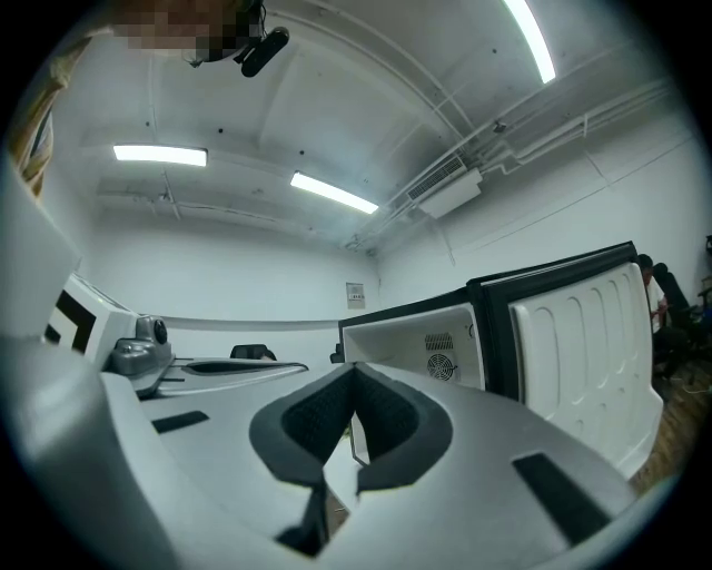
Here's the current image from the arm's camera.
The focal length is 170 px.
Prompt: Where along the depth axis is the spot at pixel (273, 215), counting from the camera in metres? Answer in JSON.
Response: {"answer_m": 2.30}

Prompt: Estimate depth: the spot at pixel (452, 190). (Unit: metres) Answer in JSON.
Response: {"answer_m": 1.91}

Prompt: How much farther from the camera is the spot at pixel (493, 243) than the spot at pixel (349, 324) in metres? Answer in JSON.
Response: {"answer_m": 1.44}

Prompt: Find the depth of the spot at pixel (475, 184). (Unit: metres) Answer in JSON.
Response: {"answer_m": 1.78}

